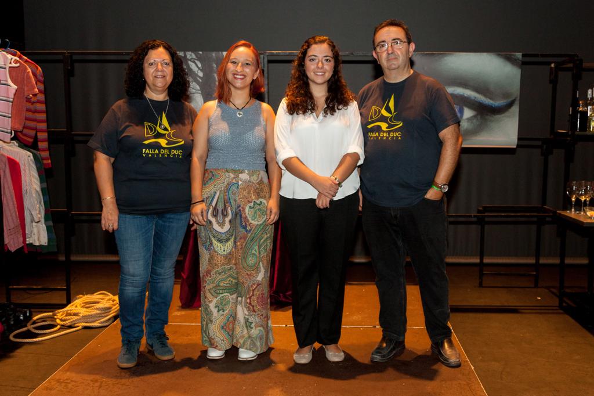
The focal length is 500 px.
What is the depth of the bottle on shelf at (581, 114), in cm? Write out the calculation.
Opposite edges: (583, 99), (581, 131)
Physical size ≈ 24.8 cm
Apparent size = sqrt((583 - 581)^2 + (131 - 99)^2) = 32 px
Depth = focal length * physical size / apparent size = 500 * 24.8 / 32 = 387.5 cm
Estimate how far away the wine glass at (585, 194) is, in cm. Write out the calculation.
Opposite edges: (583, 180), (583, 212)
Physical size ≈ 23.6 cm
Apparent size = 212 - 180 = 32 px
Depth = focal length * physical size / apparent size = 500 * 23.6 / 32 = 368.8 cm
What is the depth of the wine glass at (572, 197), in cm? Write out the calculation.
Opposite edges: (572, 181), (572, 212)
Physical size ≈ 23.4 cm
Apparent size = 212 - 181 = 31 px
Depth = focal length * physical size / apparent size = 500 * 23.4 / 31 = 377.4 cm
